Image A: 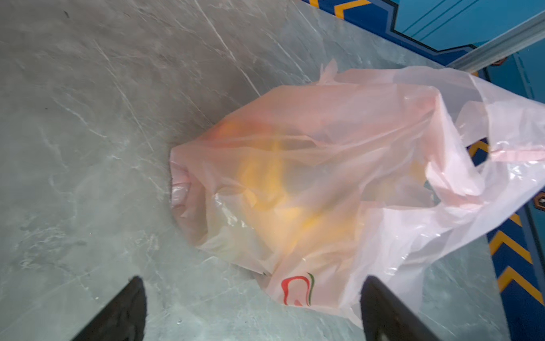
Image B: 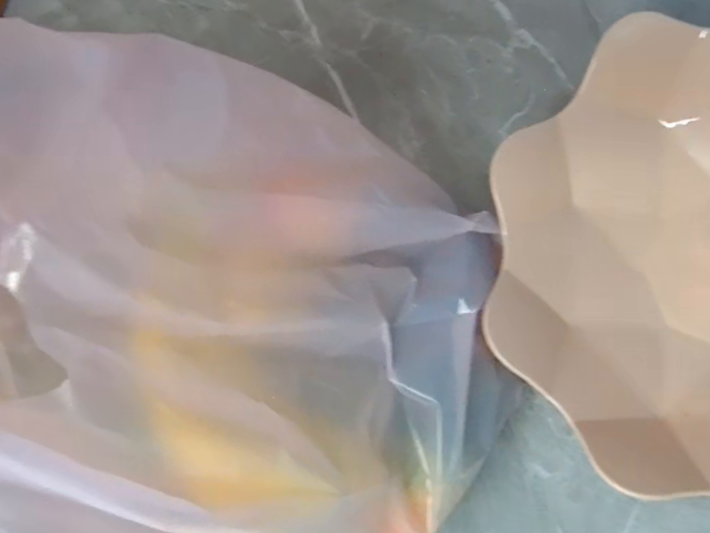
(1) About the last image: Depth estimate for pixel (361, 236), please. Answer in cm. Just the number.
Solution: 35.5
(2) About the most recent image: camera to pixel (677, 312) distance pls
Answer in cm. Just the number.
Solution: 37.7
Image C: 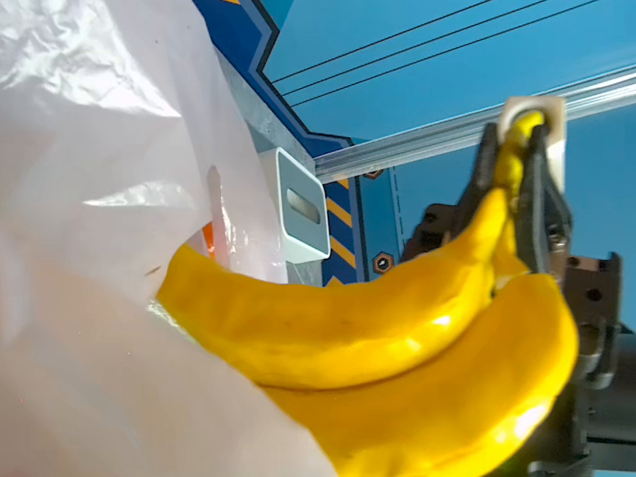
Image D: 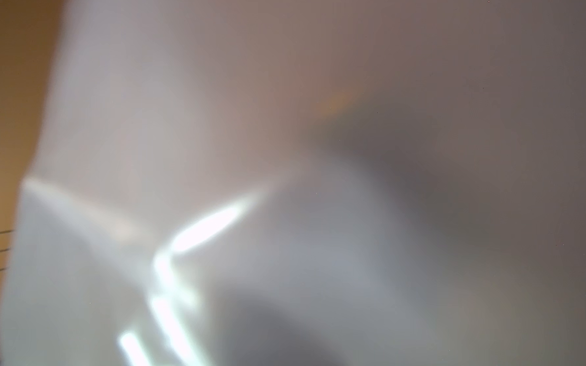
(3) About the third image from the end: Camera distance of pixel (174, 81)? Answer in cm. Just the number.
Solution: 31.1
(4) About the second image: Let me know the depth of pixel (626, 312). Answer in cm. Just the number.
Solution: 38.8
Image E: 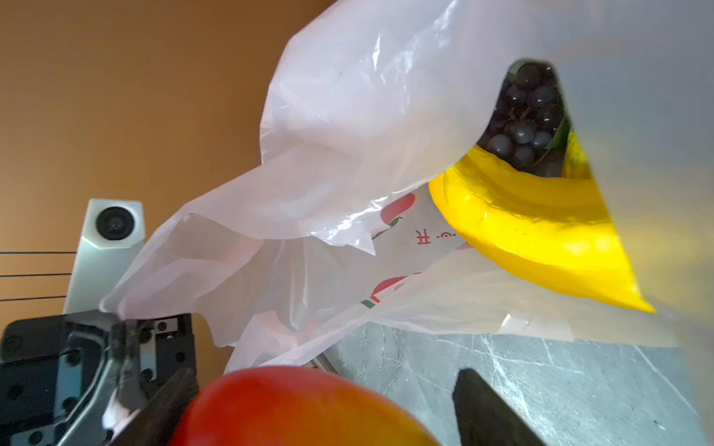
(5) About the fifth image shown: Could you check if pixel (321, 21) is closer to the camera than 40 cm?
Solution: Yes.
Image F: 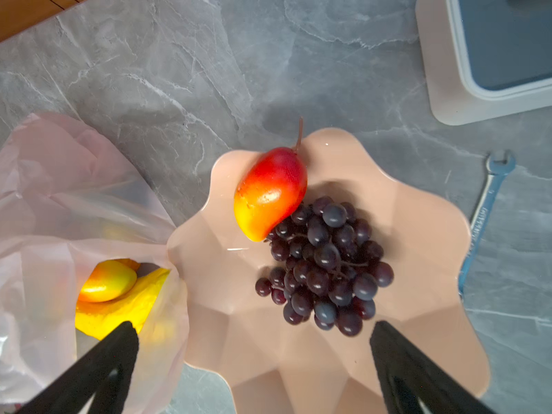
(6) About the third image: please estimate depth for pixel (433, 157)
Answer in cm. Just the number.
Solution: 92.6
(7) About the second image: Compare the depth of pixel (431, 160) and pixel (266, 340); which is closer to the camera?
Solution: pixel (266, 340)
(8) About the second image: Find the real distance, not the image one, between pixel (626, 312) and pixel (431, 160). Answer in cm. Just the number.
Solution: 16.9
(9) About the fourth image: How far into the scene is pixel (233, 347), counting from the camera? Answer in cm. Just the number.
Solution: 6.6
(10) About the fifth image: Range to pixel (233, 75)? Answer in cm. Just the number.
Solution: 54.9
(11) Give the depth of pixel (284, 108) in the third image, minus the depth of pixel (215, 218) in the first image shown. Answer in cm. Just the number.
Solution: 52.7
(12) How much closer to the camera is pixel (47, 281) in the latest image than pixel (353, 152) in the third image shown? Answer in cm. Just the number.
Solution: 81.7
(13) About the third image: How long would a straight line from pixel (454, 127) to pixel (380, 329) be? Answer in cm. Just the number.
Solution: 82.4
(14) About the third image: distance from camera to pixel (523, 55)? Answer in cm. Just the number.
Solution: 74.7
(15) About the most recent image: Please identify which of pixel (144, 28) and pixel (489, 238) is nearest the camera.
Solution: pixel (489, 238)
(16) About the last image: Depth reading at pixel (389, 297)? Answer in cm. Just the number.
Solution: 21.6
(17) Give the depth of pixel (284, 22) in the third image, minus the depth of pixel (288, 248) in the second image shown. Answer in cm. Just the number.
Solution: 32.3
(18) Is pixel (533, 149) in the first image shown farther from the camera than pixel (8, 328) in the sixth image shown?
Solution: Yes.
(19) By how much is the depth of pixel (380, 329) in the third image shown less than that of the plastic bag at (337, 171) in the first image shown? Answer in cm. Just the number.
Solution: 9.5
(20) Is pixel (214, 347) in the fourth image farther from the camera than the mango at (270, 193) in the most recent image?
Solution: No.
